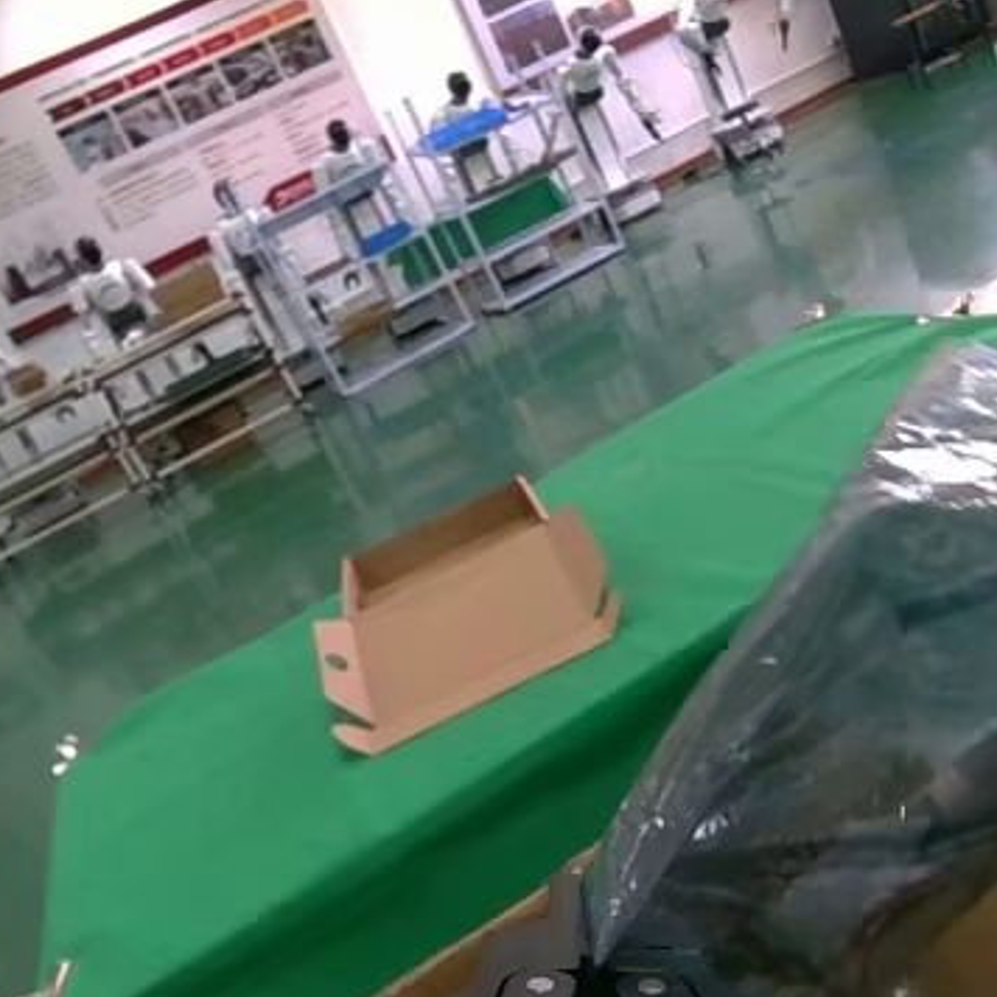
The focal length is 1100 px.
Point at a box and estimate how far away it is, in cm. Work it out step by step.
Location: (483, 597)
Opposite edges: (322, 676), (594, 542)
Size in pixels = √((594 - 322)² + (676 - 542)²) = 303 px
Actual size ≈ 29.4 cm
Distance = focal length × actual size / size in pixels = 1100 × 29.4 / 303 = 106.7 cm
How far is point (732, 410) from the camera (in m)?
1.39
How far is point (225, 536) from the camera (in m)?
5.23
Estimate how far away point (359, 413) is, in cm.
635.4
